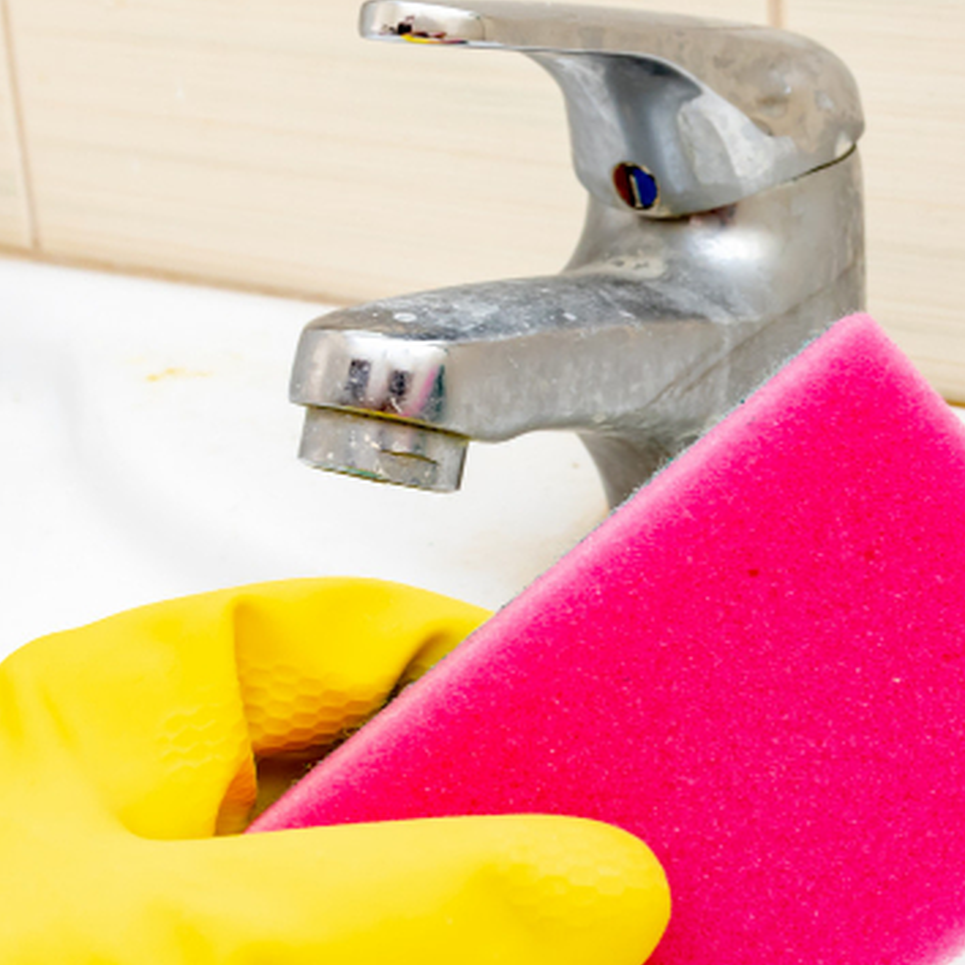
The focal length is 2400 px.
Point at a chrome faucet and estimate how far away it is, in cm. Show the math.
Pixel: (641, 263)
Edges: (331, 470), (843, 66)
Apparent span = sqrt((843 - 331)**2 + (470 - 66)**2) = 652 px
Real span ~ 10.3 cm
Depth = focal length * real span / apparent span = 2400 * 10.3 / 652 = 37.9 cm
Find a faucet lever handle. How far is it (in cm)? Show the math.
Pixel: (658, 94)
Edges: (363, 12), (854, 143)
Apparent span = sqrt((854 - 363)**2 + (143 - 12)**2) = 508 px
Real span ~ 8.1 cm
Depth = focal length * real span / apparent span = 2400 * 8.1 / 508 = 38.3 cm
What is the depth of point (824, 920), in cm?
30.6
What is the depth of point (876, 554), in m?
0.30
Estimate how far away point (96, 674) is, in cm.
33.1
